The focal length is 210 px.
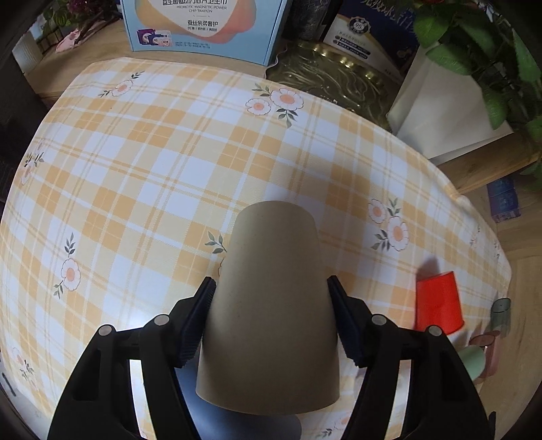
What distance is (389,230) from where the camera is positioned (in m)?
0.202

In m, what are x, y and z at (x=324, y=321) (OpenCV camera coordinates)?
(0.024, 0.042, 0.083)

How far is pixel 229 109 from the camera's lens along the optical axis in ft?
0.631

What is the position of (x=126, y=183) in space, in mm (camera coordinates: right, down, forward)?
(-131, -37, 155)

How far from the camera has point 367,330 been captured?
68 mm

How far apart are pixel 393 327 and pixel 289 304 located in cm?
4.5

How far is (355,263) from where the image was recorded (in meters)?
0.185

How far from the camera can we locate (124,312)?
133mm

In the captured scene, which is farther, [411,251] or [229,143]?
[411,251]

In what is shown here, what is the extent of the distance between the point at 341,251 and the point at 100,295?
224 mm

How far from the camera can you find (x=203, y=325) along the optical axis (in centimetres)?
8.5

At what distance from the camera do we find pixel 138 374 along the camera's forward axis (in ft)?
0.397

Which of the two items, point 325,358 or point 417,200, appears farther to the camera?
point 417,200

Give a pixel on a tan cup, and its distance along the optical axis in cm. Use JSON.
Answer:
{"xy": [271, 304], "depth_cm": 8.1}

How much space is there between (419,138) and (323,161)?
171 mm

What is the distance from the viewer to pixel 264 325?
2.95 inches

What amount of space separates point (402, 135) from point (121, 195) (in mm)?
362

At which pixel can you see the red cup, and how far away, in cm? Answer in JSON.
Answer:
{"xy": [438, 301], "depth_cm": 15.3}
